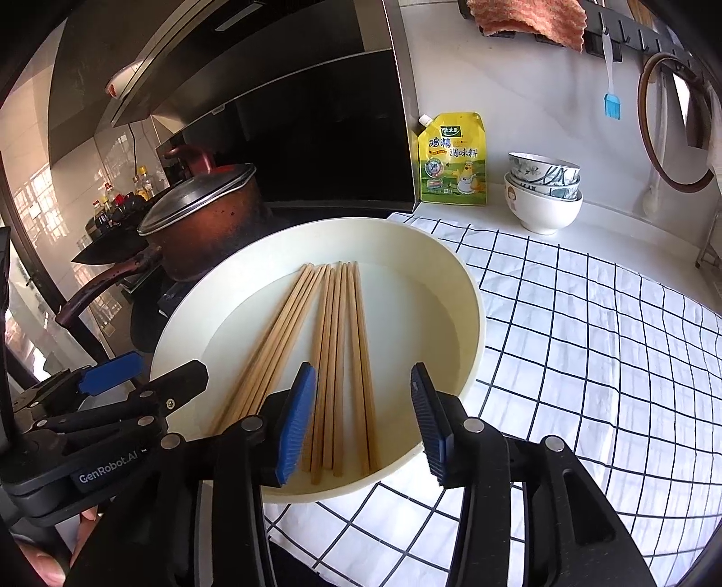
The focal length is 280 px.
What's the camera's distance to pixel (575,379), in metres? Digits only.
0.195

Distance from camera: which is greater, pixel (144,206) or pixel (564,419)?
pixel (144,206)

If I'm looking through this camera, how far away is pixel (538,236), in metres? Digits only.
0.362

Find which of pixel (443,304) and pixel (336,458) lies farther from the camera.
pixel (443,304)

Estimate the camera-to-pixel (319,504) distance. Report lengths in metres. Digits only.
0.167

